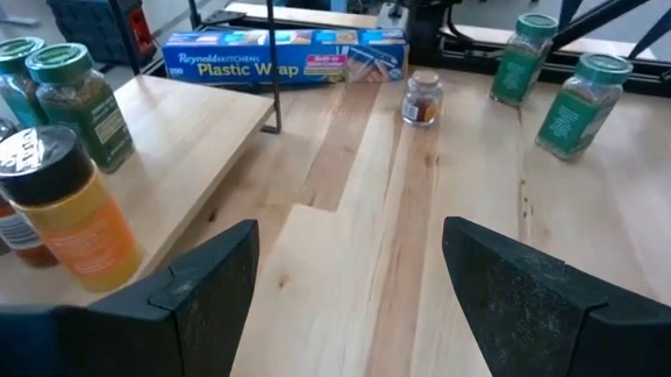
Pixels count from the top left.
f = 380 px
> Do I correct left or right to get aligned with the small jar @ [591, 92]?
right
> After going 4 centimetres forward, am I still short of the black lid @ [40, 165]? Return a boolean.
true
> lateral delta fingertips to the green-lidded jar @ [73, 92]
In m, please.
left by 0.200 metres
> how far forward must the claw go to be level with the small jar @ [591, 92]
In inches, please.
about 10.7 inches
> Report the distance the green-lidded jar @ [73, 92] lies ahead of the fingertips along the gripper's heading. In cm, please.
about 20.1 centimetres
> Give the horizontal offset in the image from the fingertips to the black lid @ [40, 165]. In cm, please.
left by 15.1 centimetres
